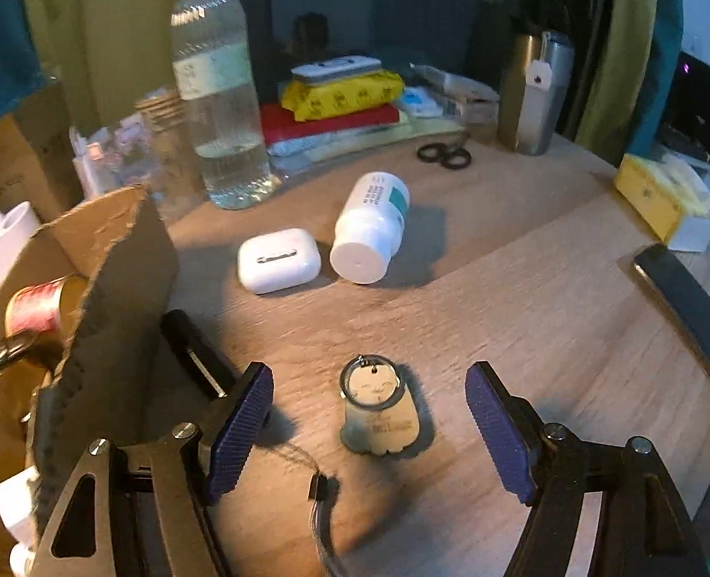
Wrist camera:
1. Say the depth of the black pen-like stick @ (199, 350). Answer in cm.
Around 15.7cm
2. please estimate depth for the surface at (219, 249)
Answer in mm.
Around 234mm
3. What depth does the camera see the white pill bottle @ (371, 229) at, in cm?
Around 18.2cm
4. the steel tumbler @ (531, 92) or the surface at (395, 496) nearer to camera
The surface at (395, 496)
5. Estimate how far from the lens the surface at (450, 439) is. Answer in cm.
Around 13.6cm
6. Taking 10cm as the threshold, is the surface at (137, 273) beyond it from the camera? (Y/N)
Y
